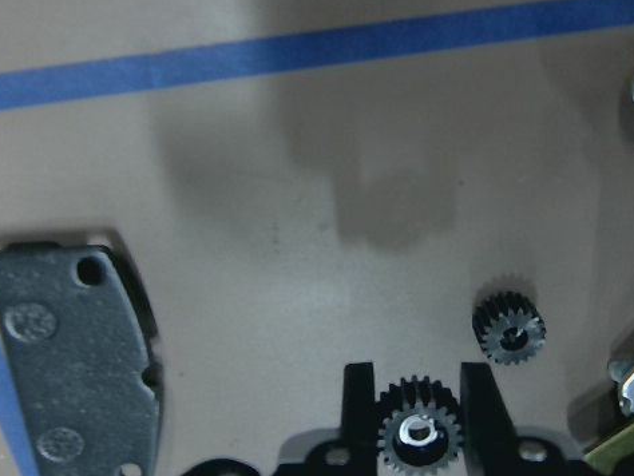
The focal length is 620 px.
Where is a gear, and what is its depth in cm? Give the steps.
Pixel: (508, 326)
Edge pixels: (493, 296), (525, 360)
Span in the image = √((525 − 493)² + (360 − 296)²) = 72 px
Actual span ≈ 2.3 cm
Distance = focal length × actual span ÷ span in the image = 620 × 2.3 ÷ 72 = 19.8 cm
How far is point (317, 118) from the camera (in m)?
0.18
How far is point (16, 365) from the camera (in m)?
0.19
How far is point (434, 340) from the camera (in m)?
0.21
